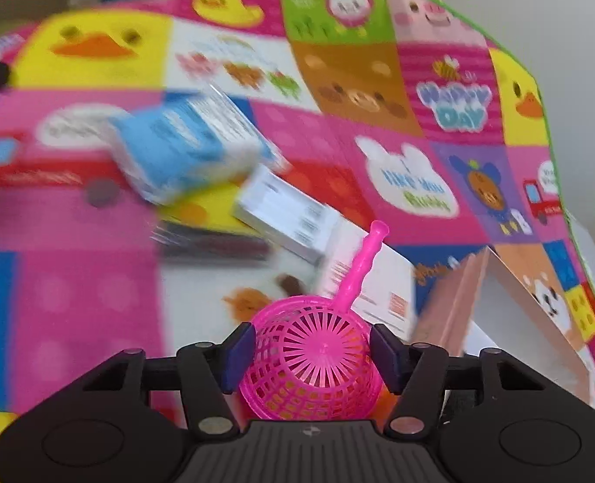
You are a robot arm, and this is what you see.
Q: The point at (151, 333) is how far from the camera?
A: ~6.5 in
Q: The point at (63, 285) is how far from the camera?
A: ~6.1 in
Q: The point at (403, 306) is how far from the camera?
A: ~9.3 in
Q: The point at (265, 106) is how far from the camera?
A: ~13.5 in
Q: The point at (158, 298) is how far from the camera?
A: ~7.1 in
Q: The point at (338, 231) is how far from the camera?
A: ~9.9 in
